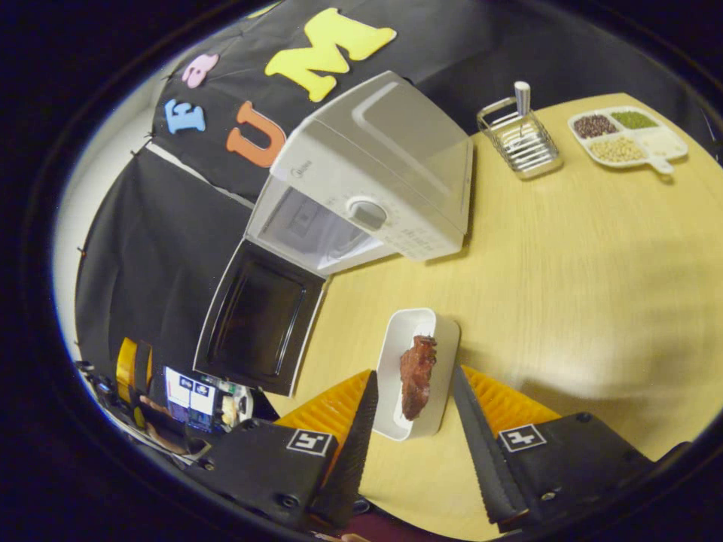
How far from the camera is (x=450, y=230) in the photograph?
0.836 feet

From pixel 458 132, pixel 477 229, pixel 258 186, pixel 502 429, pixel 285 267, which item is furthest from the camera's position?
pixel 258 186

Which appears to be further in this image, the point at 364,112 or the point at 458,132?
the point at 458,132

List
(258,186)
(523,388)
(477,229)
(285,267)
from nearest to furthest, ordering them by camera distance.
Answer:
(523,388) < (477,229) < (285,267) < (258,186)

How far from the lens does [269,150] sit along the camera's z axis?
70.7 centimetres

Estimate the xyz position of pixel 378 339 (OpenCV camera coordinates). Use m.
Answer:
(0.023, 0.117, 0.348)

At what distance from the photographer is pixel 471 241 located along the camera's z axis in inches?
11.08

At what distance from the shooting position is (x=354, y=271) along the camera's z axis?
0.528 metres

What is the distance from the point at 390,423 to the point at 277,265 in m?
0.460

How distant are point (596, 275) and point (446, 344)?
0.529 feet

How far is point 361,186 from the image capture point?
0.701ft

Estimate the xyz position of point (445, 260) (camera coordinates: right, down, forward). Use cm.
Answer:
(11.1, -1.6, 30.6)

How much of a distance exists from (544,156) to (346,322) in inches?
17.72

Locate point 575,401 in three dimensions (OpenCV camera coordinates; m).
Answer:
(0.155, 0.114, 0.100)

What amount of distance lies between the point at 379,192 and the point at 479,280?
152 millimetres

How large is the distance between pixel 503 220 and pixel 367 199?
167 millimetres

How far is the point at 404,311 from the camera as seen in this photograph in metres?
0.255

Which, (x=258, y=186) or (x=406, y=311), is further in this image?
(x=258, y=186)

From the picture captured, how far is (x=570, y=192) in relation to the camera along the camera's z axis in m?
0.177

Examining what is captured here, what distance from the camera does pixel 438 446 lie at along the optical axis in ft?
0.567

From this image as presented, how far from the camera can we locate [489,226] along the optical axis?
26.5 cm

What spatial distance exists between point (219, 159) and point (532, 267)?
1.059 meters

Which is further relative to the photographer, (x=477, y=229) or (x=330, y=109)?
(x=477, y=229)
